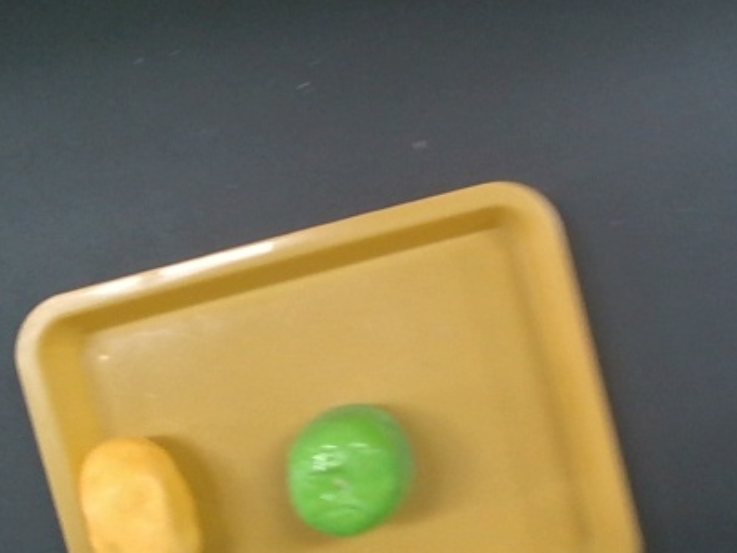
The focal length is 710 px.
pixel of the potato ... (139,513)
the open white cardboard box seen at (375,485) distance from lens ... open white cardboard box not visible
viewer distance to the spot at (90,302) ... 44 centimetres
tray (x, y) ... (461,286)
